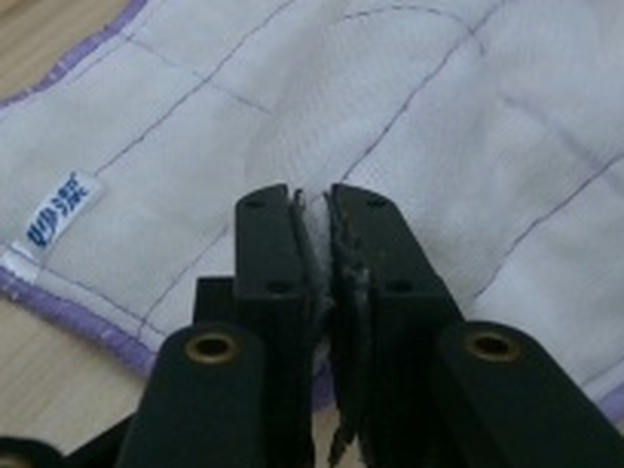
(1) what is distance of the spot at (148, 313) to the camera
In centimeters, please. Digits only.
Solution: 17.3
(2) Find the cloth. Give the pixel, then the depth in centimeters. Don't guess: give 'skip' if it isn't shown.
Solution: (374, 87), 15.2 centimetres
